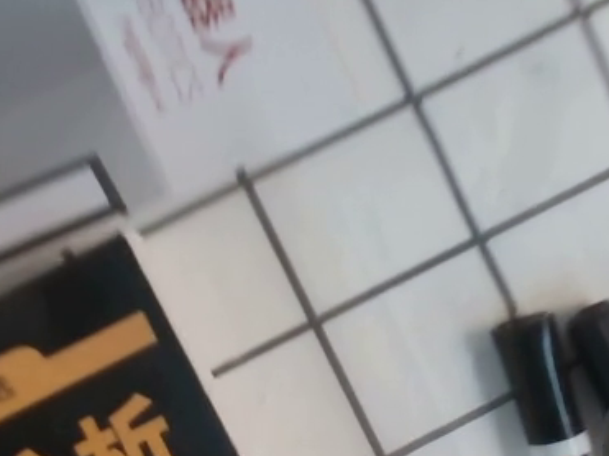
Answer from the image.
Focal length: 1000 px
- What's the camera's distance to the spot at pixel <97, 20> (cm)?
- 27.7cm
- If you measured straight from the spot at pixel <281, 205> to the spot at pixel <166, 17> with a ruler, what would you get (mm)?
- 60mm
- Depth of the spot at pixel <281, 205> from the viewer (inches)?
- 10.8in
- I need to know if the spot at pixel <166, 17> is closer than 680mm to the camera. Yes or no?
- yes
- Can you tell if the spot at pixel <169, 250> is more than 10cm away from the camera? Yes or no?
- yes
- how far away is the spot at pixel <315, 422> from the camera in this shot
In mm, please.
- 269mm
